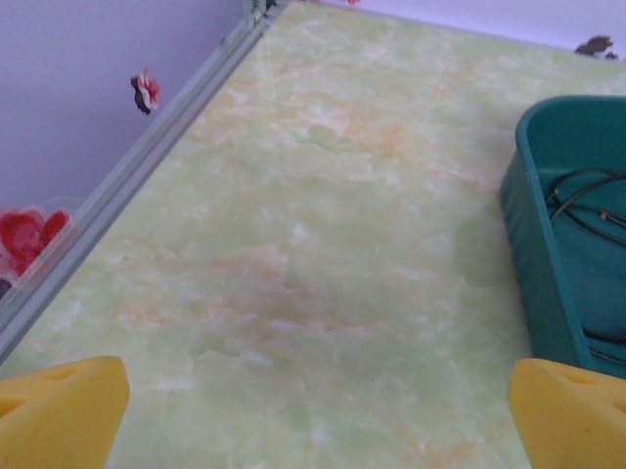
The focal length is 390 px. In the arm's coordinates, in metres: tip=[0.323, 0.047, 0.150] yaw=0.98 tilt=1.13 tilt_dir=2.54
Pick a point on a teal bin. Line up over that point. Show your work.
Teal bin: at (592, 261)
Going straight down, the gripper lands at: (312, 435)
Gap right in the picture ≈ 0.189 m
Gap up in the picture ≈ 0.108 m
Picture right, in the arm's axes = (cos(yaw), sin(yaw)) = (cos(0.98), sin(0.98)) = (0.557, 0.830)
Picture up, in the arm's axes = (-sin(yaw), cos(yaw)) = (-0.830, 0.557)
Move = gap right · picture right + gap up · picture up = 0.189 · (0.557, 0.830) + 0.108 · (-0.830, 0.557) = (0.016, 0.217) m
Target = tip + move = (0.323, 0.047) + (0.016, 0.217) = (0.339, 0.264) m
Distance to move = √(0.016² + 0.217²) = 0.218 m
Already lined up (within 0.02 m)? 0.218 ≥ 0.02, so no
